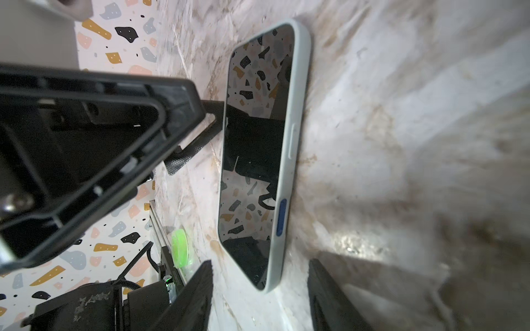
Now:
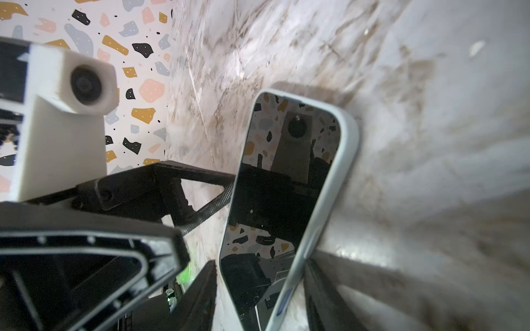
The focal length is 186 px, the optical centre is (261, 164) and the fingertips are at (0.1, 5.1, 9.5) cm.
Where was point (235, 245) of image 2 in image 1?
[231, 213]
